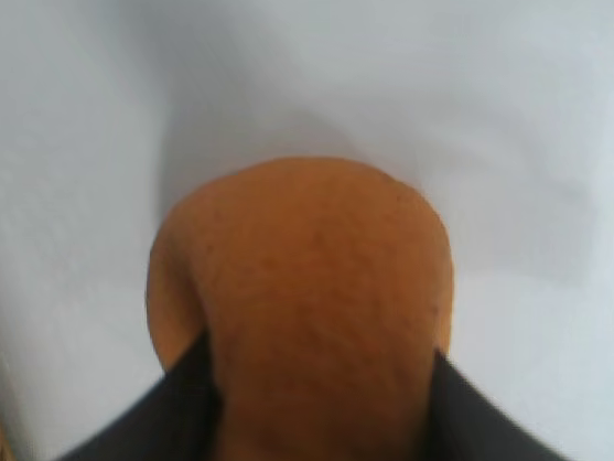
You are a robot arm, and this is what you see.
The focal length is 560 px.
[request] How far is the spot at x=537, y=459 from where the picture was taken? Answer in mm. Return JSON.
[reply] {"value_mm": 73}
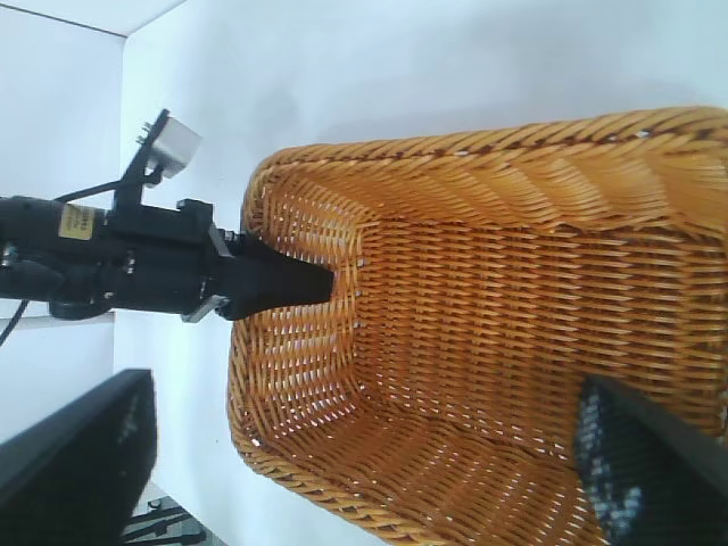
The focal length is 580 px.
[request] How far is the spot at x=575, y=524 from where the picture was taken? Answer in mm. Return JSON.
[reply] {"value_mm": 260}
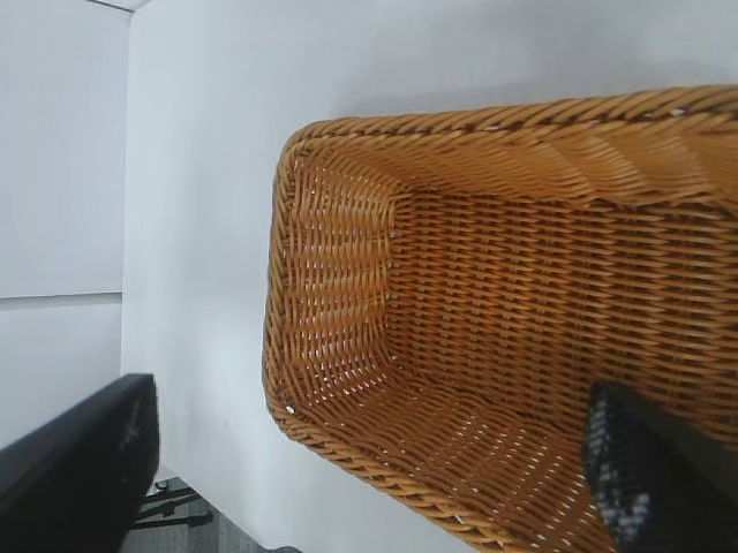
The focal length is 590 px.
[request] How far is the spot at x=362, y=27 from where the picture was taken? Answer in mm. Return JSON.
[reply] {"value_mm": 435}
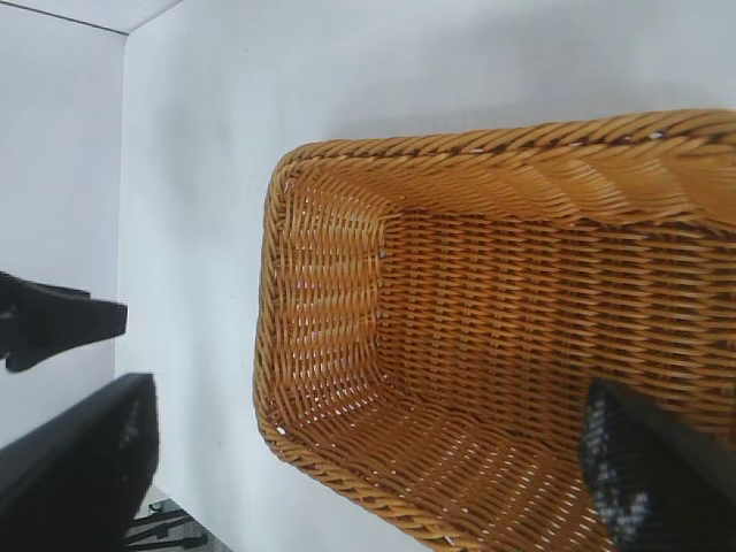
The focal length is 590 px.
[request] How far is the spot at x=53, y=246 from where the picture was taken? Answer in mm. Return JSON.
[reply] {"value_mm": 761}
